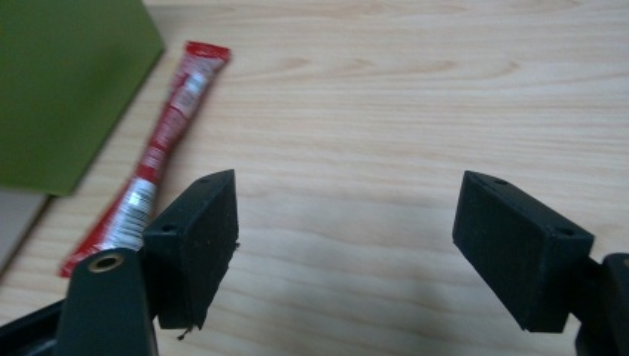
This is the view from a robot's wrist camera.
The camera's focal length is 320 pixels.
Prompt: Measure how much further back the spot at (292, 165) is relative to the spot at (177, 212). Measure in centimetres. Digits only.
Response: 7.9

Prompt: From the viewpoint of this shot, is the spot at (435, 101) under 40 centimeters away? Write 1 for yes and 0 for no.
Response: 1

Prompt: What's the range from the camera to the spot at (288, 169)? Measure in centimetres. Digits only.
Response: 15.0

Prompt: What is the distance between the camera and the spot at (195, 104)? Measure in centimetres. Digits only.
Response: 17.3

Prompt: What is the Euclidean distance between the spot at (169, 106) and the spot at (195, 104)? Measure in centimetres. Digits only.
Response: 1.6

